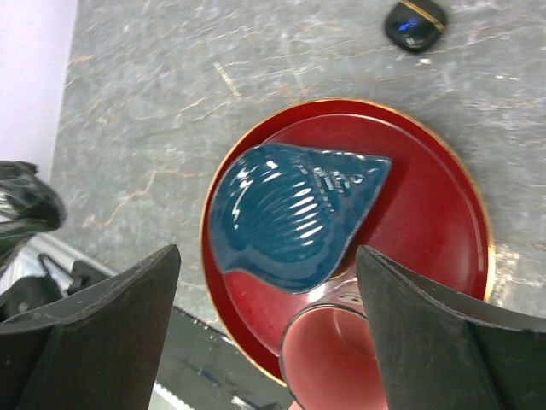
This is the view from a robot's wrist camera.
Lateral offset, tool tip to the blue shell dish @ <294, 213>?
right: 27 millimetres
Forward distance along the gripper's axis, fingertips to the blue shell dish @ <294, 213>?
139 millimetres
